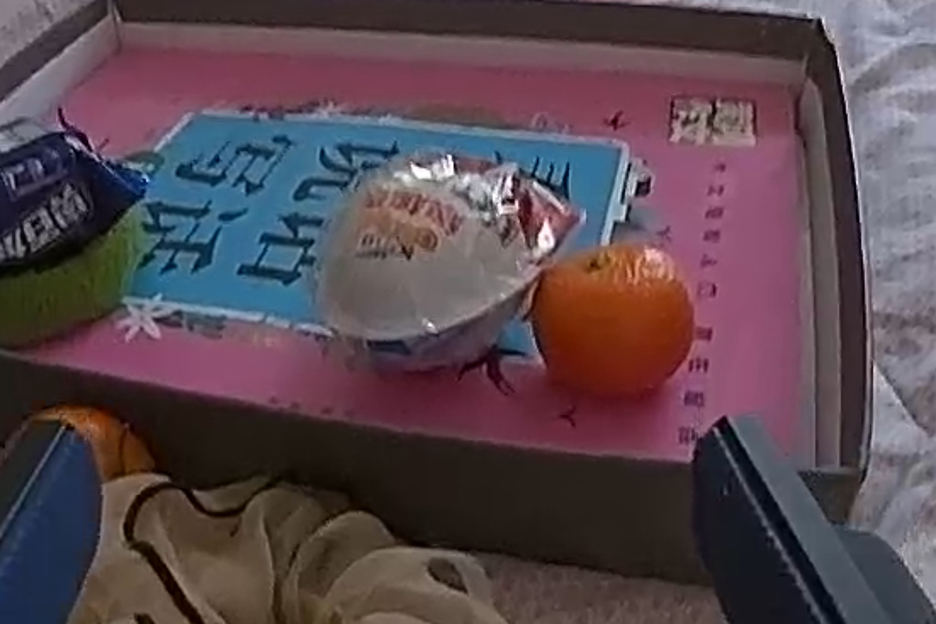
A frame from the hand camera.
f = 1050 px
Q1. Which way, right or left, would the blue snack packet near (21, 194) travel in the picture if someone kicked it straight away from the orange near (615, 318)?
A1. Left.

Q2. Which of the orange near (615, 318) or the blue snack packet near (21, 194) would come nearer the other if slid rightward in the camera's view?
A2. The blue snack packet.

